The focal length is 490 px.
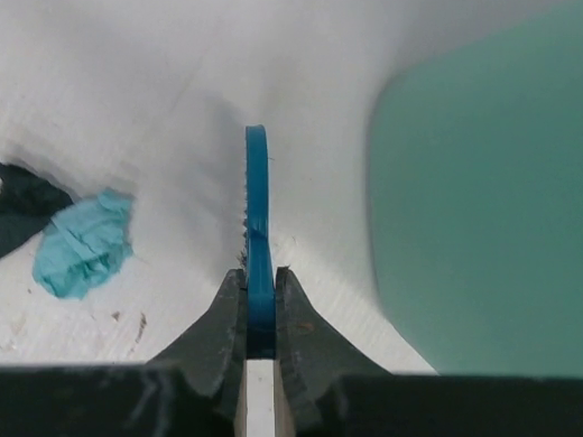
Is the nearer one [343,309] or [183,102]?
[183,102]

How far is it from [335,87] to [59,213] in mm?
169

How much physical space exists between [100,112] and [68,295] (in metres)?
0.101

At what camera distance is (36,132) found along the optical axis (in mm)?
247

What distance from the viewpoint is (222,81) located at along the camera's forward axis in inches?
10.52

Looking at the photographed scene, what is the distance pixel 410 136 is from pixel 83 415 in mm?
235

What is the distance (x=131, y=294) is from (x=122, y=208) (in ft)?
0.177

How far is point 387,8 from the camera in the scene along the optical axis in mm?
285

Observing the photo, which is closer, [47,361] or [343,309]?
[47,361]

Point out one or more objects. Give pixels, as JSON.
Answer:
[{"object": "brush", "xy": [258, 187]}]

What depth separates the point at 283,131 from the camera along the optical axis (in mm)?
280

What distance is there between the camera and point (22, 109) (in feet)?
0.800

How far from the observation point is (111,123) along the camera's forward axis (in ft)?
0.840

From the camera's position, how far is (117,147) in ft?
0.848

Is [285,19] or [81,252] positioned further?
[285,19]

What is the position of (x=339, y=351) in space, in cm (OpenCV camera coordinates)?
(0.8, 2.2, 8.2)

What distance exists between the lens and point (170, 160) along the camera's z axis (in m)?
0.267

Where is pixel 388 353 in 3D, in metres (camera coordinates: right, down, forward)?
(0.064, 0.089, 0.320)
